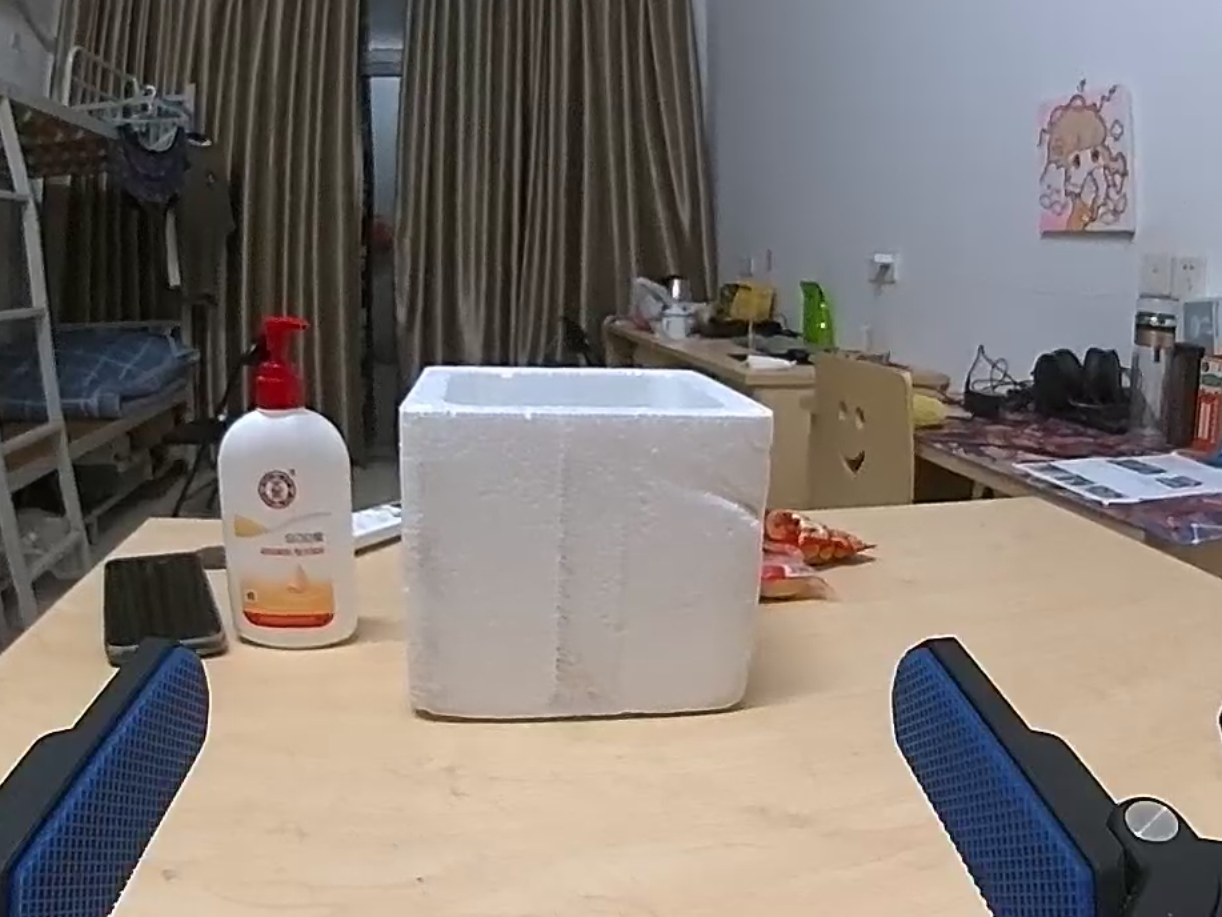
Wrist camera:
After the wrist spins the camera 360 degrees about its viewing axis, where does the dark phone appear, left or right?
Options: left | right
left
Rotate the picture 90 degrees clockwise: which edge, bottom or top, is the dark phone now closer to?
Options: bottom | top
top
